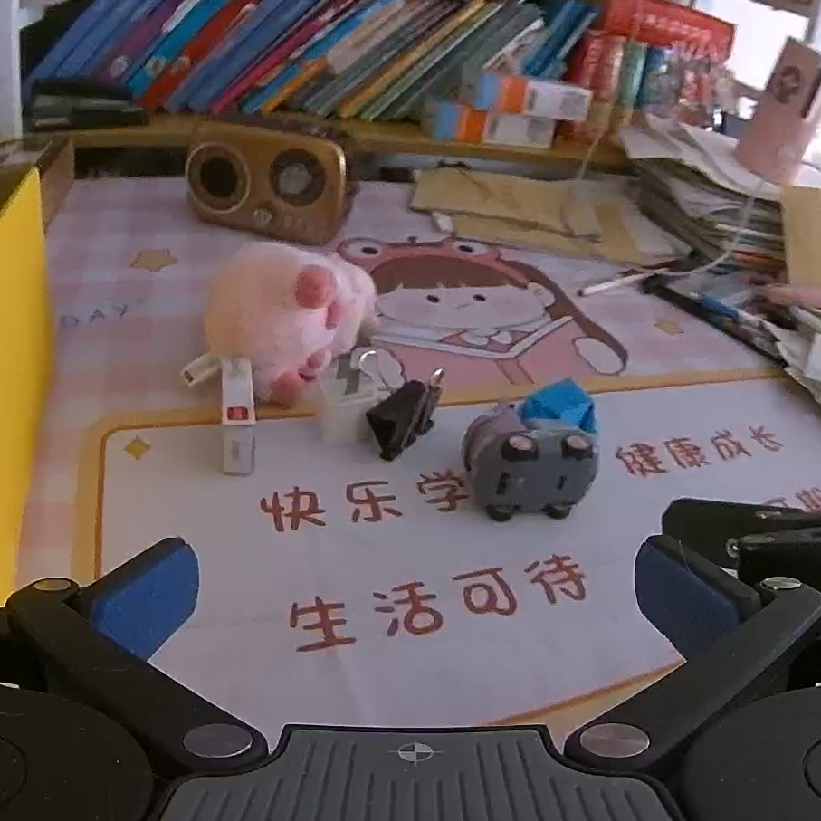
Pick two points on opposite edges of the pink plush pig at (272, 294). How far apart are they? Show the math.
Real span ≈ 7.7 cm
Opposite edges: (234, 254), (332, 358)
Apparent span = √((332 - 234)² + (358 - 254)²) = 143 px
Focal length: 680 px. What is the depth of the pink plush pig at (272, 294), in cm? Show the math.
Distance = focal length × real span / apparent span = 680 × 7.7 / 143 = 36.6 cm
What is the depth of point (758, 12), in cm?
81.0
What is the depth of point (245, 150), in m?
0.494
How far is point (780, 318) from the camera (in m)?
0.553
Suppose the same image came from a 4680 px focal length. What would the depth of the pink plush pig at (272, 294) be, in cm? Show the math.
Distance = focal length × real span / apparent span = 4680 × 7.7 / 143 = 252.0 cm
